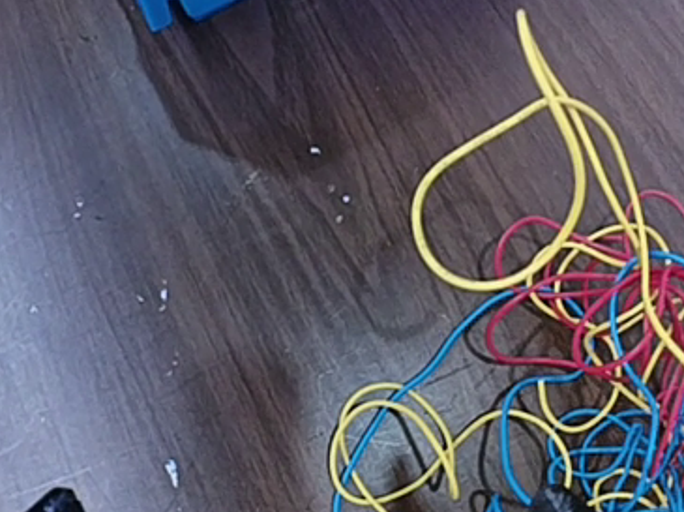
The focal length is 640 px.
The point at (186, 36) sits 9.5 inches from the camera.
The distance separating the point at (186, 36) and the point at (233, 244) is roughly 3.6 inches.
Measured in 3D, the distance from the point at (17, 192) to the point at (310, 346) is 5.0 inches.
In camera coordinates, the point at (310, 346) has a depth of 8.4 inches.
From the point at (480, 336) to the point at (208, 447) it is 3.9 inches.
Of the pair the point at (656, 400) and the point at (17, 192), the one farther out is the point at (17, 192).
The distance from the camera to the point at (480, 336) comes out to 8.5 inches.
